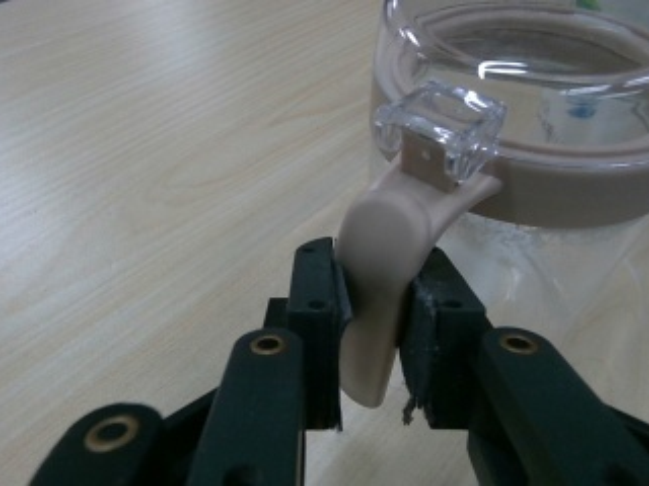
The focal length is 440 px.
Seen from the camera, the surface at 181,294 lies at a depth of 18.5 centimeters.
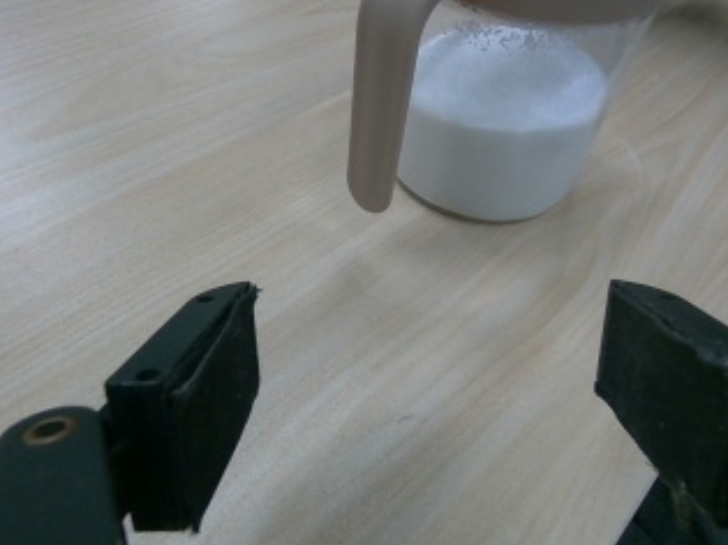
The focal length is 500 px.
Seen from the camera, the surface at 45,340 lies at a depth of 15.3 centimeters.
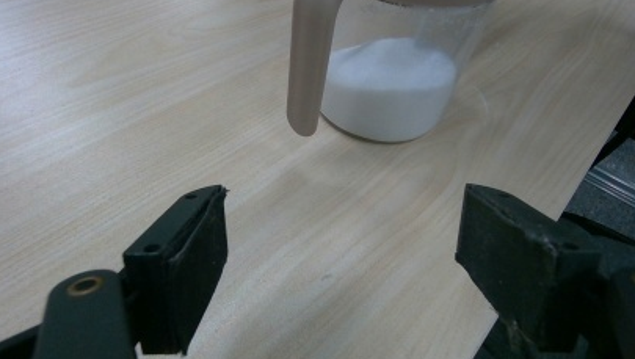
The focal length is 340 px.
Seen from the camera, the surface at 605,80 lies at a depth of 27.4 centimeters.
